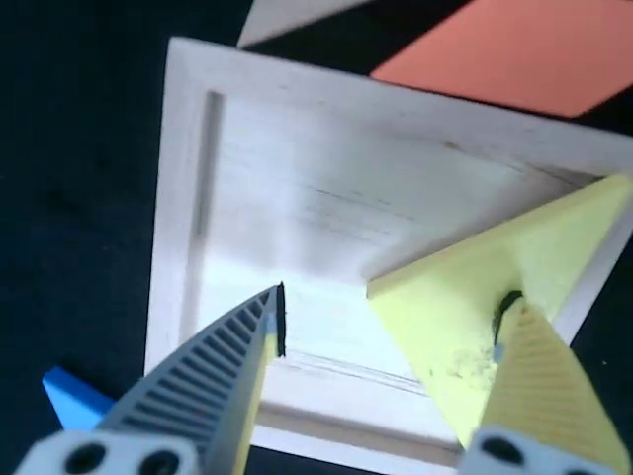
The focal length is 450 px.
Operator: From the camera, how far is the tray seen at (247, 178)? Answer in metres. Roughly is fine. Answer in JSON.
Robot: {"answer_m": 0.12}
Operator: Depth-wise, how much farther is the surface at (406, 417) than the surface at (436, 72)? Answer in metres. Roughly is fine. Answer in JSON.
Robot: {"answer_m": 0.04}
Operator: distance camera the yellow triangle seen at (475, 307)
Answer in metres. Roughly is fine. Answer in JSON.
Robot: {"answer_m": 0.12}
Operator: Tell me how far into the scene the surface at (45, 266) sits, measured from the camera. Answer in metres. Roughly is fine. Answer in JSON.
Robot: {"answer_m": 0.14}
Operator: how far away is the surface at (106, 331) from the camera in this shot
Answer in metres. Roughly is fine. Answer in JSON.
Robot: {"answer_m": 0.15}
